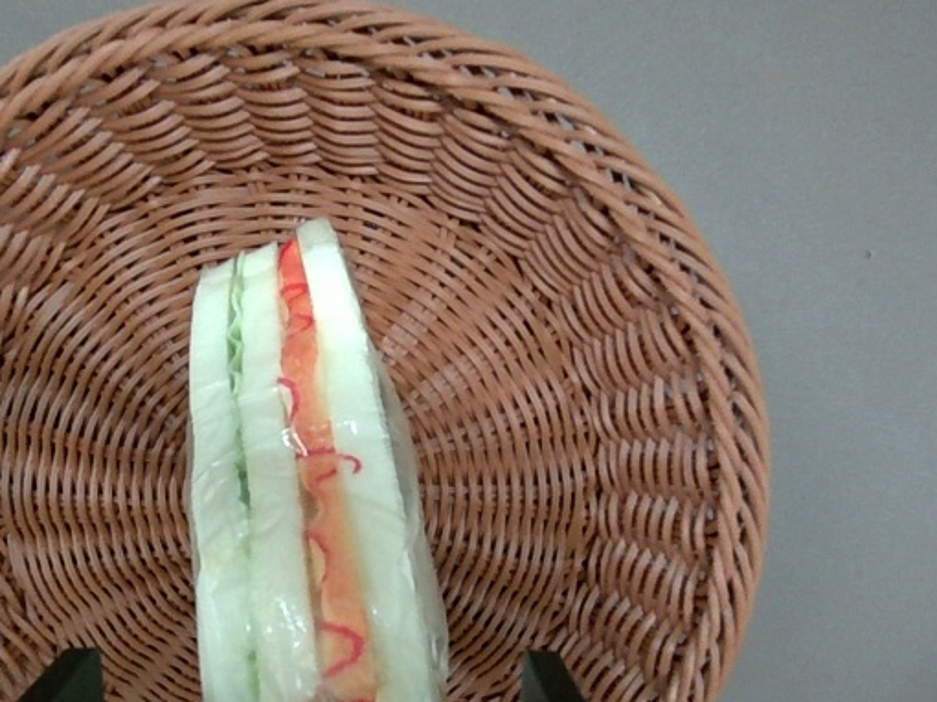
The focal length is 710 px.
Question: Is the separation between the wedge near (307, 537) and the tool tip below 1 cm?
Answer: No.

